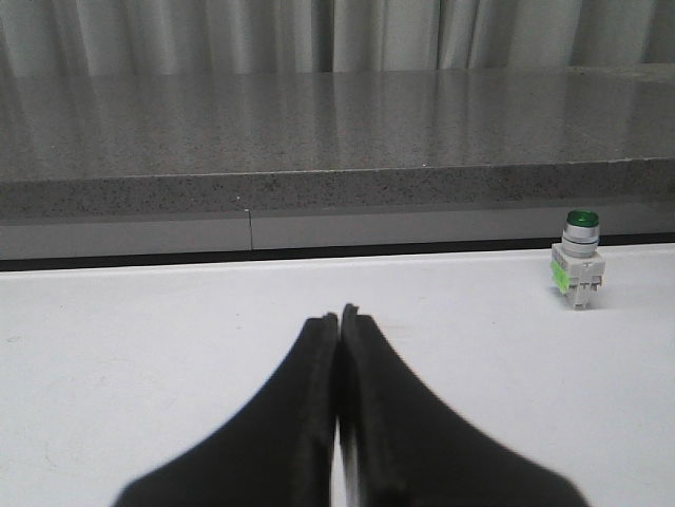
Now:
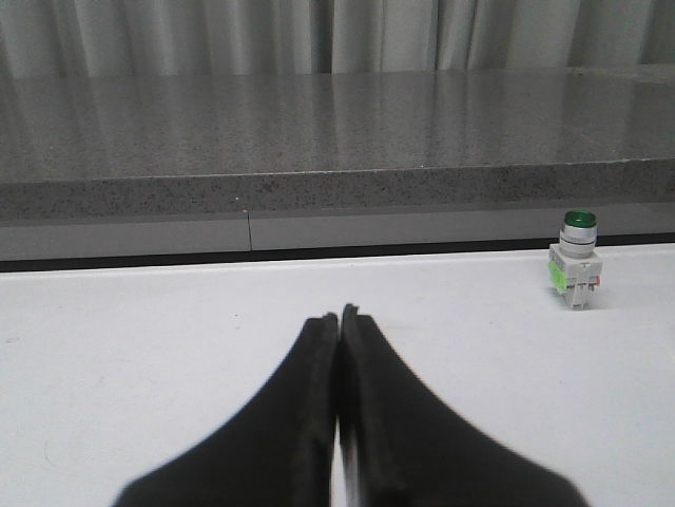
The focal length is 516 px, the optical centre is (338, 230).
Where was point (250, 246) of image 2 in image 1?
[251, 245]
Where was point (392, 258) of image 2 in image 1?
[394, 257]
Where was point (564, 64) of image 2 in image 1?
[566, 64]
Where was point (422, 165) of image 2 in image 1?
[424, 164]
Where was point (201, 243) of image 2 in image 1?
[202, 242]
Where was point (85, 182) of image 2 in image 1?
[86, 181]
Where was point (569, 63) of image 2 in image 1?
[570, 63]
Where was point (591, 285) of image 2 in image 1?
[593, 285]
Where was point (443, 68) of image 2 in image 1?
[444, 67]
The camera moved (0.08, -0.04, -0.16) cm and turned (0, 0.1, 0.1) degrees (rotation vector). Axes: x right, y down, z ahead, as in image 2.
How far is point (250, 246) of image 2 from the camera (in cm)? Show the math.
Match in image 1: (251, 245)
Lens distortion: small
Corrected for the turn = (251, 245) rotated by (0, -0.1, -0.1) degrees = (250, 245)
Parallax in y = 245 - 246 = -1 px, too small to triangulate
Depth by eye ≈ 53.8 cm
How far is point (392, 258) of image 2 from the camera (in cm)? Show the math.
Match in image 1: (394, 257)
Lens distortion: small
Corrected for the turn = (394, 257) rotated by (0, -0.1, -0.1) degrees = (393, 257)
Parallax in x = 393 - 392 = 1 px, too small to triangulate
Depth by eye ≈ 53.6 cm
